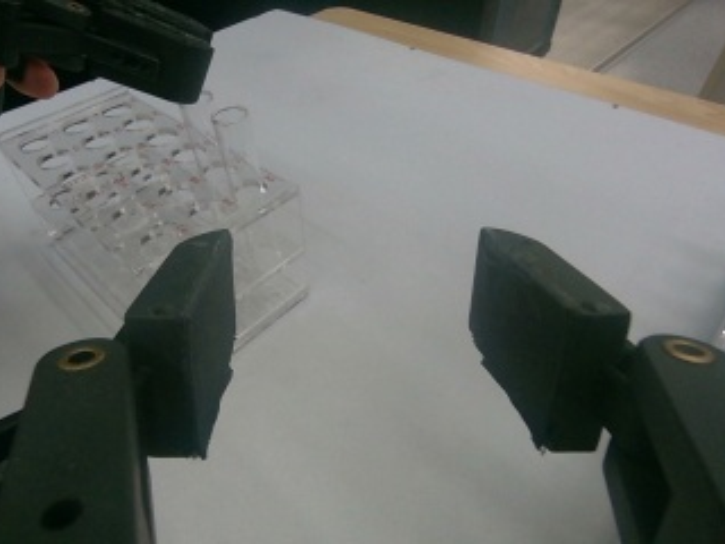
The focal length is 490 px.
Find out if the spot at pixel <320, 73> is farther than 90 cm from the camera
No
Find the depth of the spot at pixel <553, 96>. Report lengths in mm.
431 mm
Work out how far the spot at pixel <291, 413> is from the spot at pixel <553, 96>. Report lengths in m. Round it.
0.36 m
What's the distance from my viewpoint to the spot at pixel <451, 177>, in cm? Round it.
35 cm
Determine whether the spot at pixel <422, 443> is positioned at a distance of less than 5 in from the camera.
No
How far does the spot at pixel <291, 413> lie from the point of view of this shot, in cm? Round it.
22 cm
